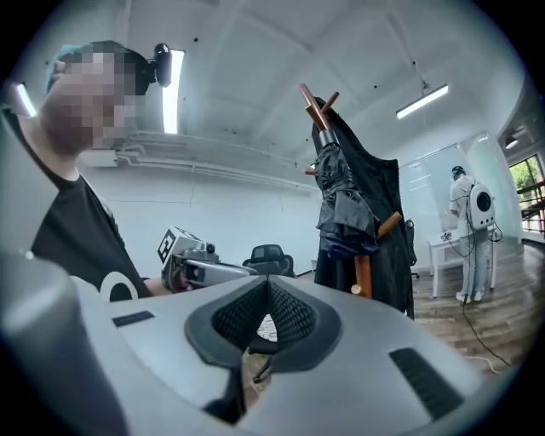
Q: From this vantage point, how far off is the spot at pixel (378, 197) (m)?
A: 0.26 m
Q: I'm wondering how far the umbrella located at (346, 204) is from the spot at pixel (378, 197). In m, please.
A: 0.16 m
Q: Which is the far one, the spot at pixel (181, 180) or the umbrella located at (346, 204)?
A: The spot at pixel (181, 180)
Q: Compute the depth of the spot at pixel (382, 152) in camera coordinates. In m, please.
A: 2.52 m
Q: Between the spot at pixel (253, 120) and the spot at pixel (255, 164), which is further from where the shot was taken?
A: The spot at pixel (255, 164)
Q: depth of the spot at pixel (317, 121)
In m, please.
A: 0.27 m
